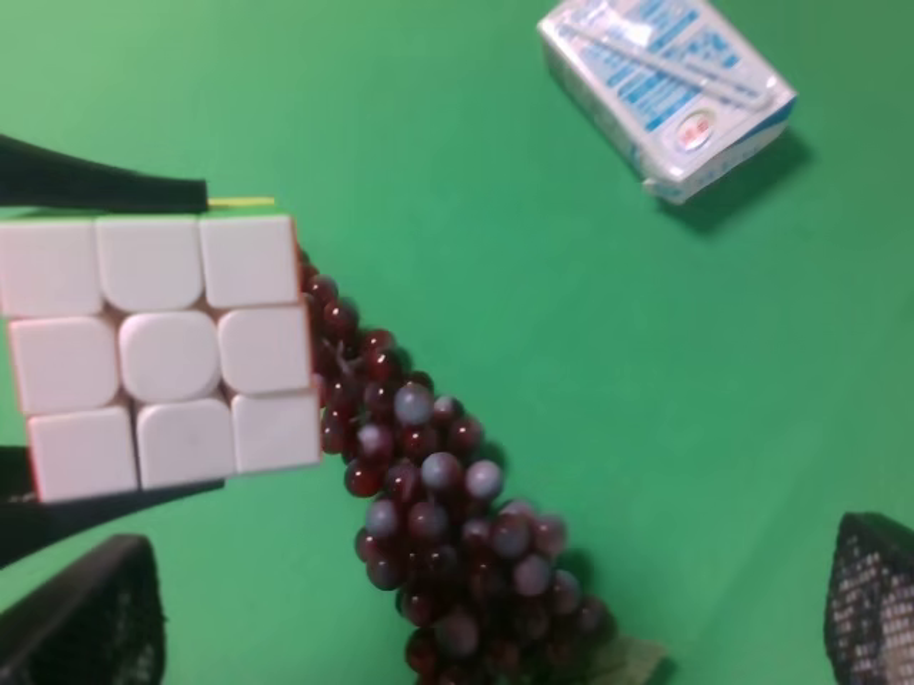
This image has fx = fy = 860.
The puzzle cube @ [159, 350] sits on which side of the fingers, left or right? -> Left
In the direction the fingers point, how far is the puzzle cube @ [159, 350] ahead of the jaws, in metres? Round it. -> Roughly 0.06 m
